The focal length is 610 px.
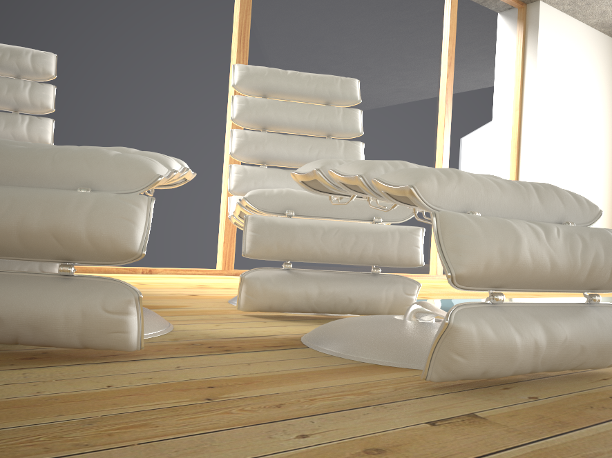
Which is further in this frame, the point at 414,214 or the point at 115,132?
the point at 115,132

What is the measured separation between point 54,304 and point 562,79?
17.9 ft

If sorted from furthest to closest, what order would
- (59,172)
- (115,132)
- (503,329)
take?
(115,132), (59,172), (503,329)

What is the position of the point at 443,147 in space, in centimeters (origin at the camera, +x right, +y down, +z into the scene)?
(107, -64, 474)

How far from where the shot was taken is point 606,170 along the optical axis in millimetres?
6042

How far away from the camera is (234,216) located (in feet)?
7.10

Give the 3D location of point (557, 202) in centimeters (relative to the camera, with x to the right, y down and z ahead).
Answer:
(53, -6, 129)

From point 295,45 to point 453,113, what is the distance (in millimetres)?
1582

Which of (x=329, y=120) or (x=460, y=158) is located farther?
(x=460, y=158)

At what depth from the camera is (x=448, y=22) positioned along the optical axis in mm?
4764

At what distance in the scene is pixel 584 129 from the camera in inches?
227

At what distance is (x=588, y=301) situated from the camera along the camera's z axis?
122 centimetres

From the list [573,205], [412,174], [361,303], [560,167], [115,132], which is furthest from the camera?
[560,167]

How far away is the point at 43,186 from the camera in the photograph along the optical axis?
3.92 ft

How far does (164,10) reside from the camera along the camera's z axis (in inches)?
132

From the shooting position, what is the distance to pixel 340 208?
1919mm

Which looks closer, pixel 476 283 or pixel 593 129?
pixel 476 283

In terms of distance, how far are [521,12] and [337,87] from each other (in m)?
3.52

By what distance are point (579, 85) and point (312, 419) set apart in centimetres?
574

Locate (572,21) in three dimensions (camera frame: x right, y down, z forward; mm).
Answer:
(2468, -1925, 5603)

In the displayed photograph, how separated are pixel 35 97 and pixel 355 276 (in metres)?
1.54

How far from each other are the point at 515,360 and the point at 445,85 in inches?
158

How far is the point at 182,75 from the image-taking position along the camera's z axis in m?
3.41
